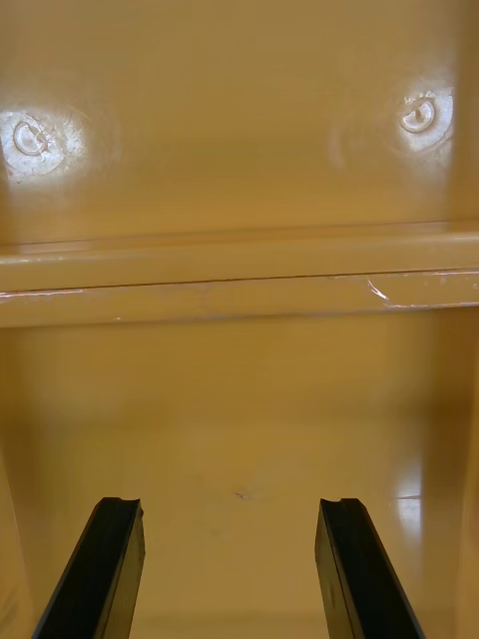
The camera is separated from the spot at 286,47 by 0.200 meters.
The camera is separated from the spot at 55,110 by 0.208 meters.
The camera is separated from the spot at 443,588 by 0.269 meters.
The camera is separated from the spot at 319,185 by 0.214 meters.
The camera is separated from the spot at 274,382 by 0.239 meters.
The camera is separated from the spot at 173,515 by 0.260 meters.
